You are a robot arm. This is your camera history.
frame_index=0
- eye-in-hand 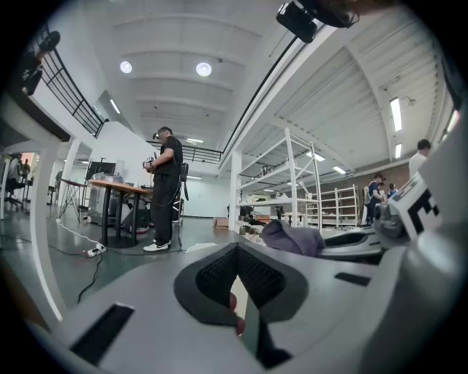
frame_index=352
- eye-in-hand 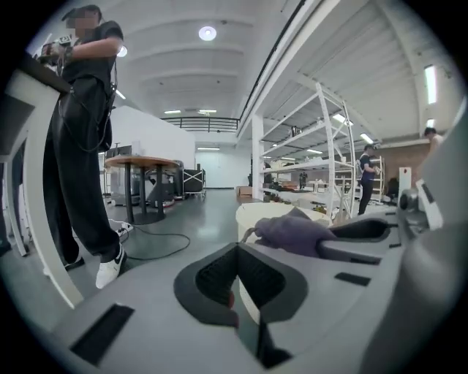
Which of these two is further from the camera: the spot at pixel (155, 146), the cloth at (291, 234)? the spot at pixel (155, 146)
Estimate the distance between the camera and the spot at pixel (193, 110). ~6.32m
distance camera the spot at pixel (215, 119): ~5.18m
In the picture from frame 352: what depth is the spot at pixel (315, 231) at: ~0.12m
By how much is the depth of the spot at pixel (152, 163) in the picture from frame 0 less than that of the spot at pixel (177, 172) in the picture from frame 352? 1.43m
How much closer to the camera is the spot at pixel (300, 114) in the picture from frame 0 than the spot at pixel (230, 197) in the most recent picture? 1.09m
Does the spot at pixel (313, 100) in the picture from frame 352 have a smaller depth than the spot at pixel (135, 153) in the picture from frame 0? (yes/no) yes
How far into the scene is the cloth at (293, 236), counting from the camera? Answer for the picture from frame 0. ~0.13m
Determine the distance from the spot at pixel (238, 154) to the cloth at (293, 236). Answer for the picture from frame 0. ~3.37m
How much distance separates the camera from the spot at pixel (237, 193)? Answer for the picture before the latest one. ~3.03m
